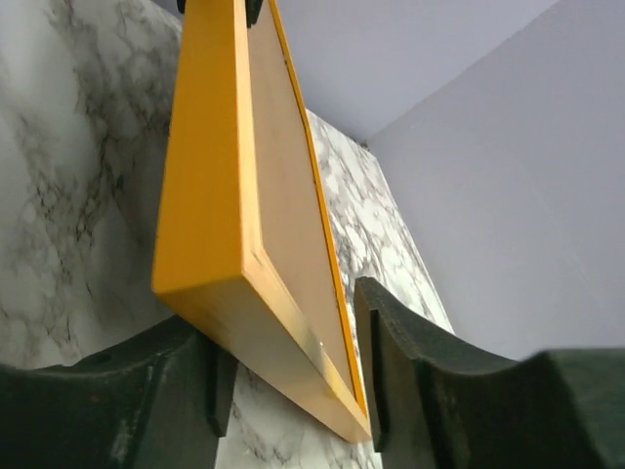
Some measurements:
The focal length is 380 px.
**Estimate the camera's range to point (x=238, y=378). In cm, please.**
28.1 cm

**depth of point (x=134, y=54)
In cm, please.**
36.9 cm

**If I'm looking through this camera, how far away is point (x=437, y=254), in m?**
0.776 m

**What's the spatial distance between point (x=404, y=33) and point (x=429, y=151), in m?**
0.248 m

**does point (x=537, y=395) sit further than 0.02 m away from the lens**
Yep

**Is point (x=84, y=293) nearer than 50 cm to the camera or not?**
Yep

